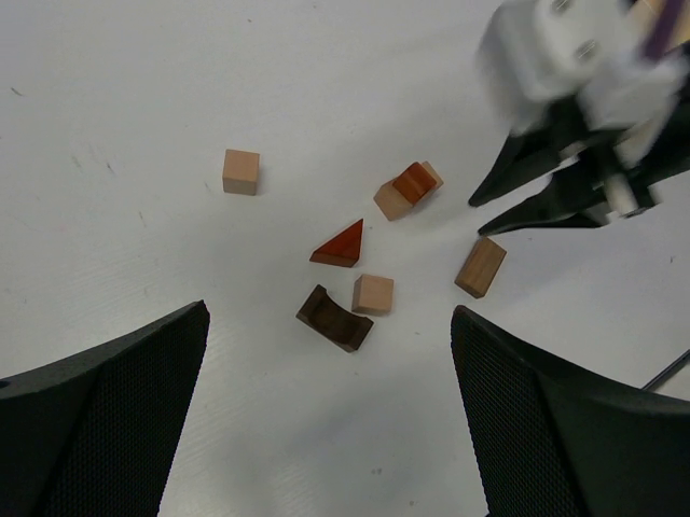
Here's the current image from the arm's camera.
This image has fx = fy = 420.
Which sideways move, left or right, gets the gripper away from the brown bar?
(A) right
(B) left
B
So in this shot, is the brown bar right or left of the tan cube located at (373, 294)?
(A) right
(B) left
A
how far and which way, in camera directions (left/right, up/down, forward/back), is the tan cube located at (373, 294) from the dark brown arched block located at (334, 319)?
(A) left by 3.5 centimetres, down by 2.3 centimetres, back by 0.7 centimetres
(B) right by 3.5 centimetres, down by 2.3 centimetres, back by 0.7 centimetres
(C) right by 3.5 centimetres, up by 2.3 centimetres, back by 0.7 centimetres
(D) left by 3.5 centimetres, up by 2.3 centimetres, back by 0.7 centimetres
C
